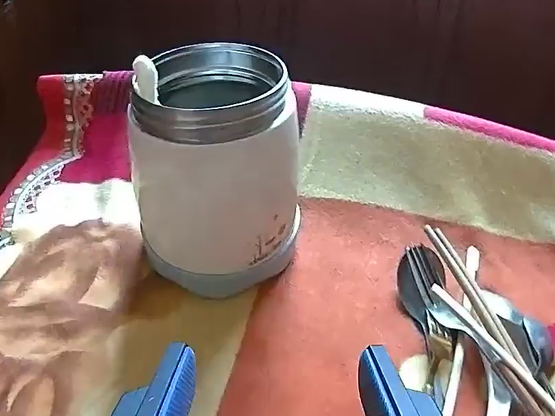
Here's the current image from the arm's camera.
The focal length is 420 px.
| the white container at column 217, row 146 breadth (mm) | 89 |
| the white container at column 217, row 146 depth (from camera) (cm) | 19 |
